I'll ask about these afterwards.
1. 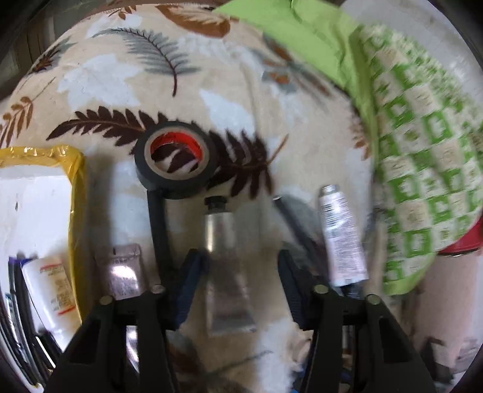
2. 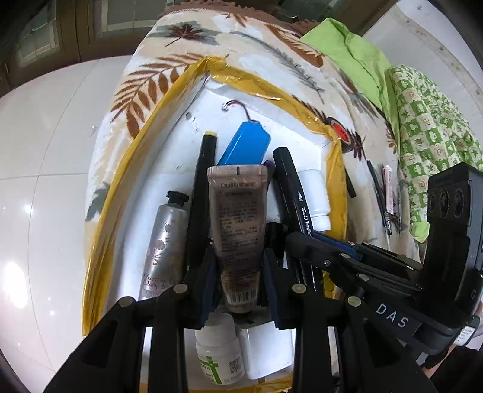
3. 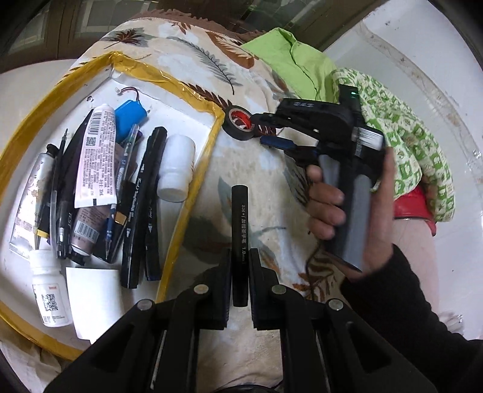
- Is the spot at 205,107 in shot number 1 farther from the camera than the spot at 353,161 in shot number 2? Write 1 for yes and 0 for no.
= 0
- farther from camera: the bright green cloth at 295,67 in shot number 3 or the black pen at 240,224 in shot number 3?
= bright green cloth
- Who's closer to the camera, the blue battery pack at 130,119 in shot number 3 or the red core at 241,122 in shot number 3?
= blue battery pack
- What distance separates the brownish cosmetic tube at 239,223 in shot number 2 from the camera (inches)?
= 4.1
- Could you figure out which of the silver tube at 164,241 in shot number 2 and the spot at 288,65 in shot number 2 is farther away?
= spot at 288,65 in shot number 2
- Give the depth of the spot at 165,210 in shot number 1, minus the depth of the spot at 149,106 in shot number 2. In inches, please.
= -1.4
